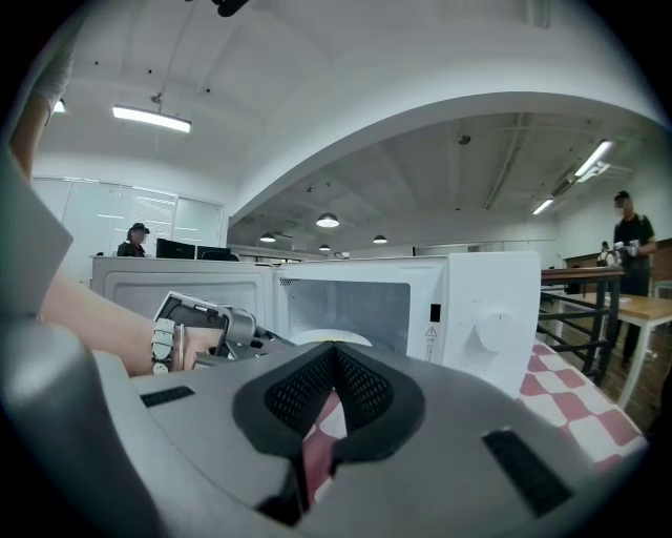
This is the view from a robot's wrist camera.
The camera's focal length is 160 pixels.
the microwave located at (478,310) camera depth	12 centimetres
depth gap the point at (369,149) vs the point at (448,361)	244 centimetres
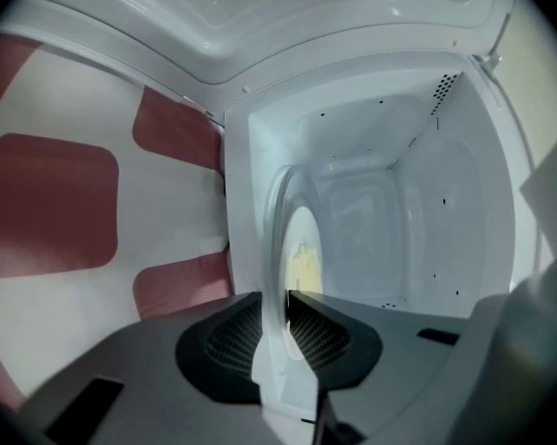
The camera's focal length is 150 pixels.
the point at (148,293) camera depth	7 centimetres
